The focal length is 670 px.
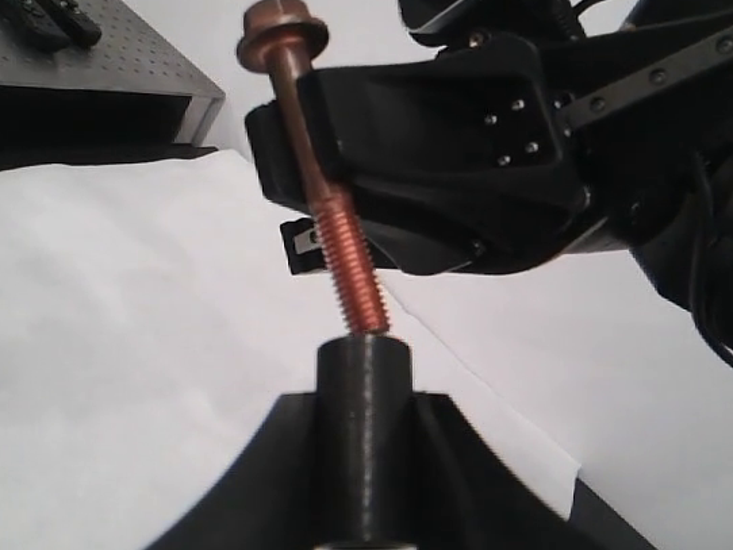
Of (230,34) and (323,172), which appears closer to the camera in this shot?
(323,172)

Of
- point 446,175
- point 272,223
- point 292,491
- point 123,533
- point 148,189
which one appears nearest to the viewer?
point 292,491

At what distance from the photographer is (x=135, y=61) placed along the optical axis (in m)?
0.76

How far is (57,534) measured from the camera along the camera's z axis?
368mm

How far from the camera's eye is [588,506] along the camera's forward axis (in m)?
0.70

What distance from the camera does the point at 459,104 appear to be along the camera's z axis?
160 millimetres

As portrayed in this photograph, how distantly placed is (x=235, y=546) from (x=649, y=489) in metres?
0.74

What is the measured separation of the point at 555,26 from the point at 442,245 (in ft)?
0.23

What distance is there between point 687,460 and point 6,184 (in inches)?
27.08

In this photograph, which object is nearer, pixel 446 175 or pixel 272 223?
pixel 446 175

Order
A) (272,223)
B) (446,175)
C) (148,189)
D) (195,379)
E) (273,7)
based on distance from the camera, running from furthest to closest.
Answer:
(272,223), (148,189), (195,379), (446,175), (273,7)

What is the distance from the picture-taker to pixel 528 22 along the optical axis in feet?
0.61

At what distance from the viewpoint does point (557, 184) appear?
0.508 ft

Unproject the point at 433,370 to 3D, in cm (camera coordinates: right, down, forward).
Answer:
(7.3, 10.4, 72.8)

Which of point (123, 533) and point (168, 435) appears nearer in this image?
point (123, 533)

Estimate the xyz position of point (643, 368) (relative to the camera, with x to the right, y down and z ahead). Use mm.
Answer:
(279, 94, 686)

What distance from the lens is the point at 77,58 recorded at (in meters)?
0.68

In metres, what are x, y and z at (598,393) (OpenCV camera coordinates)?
(0.244, 0.125, 0.713)

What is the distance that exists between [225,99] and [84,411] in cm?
51.2

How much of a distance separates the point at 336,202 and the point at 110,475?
349mm

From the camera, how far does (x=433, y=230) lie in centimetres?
16.5

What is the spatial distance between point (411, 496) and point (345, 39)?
0.71 meters

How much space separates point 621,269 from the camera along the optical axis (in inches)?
26.55
